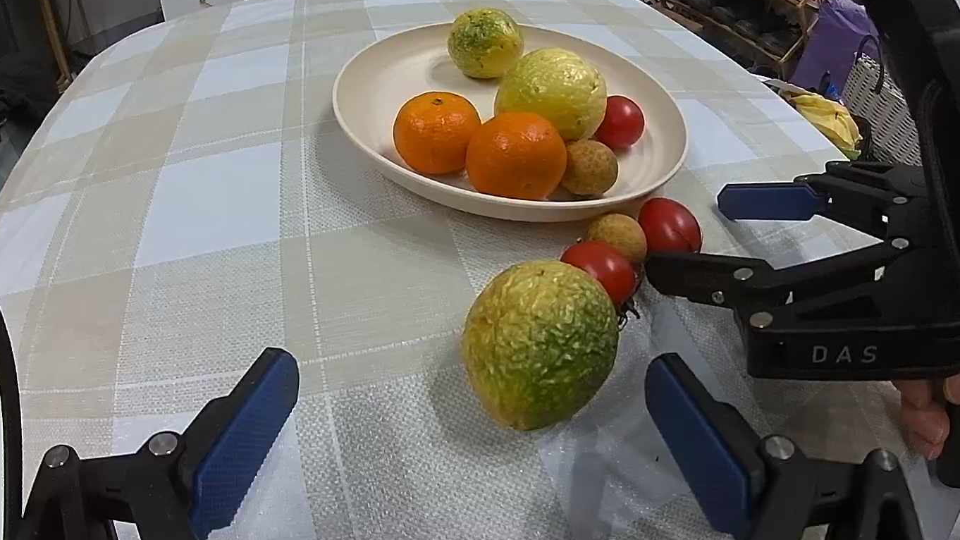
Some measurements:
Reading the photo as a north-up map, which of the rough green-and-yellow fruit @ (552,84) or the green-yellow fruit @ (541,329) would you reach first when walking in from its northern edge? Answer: the rough green-and-yellow fruit
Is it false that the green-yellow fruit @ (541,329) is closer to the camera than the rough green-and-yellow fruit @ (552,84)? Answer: no
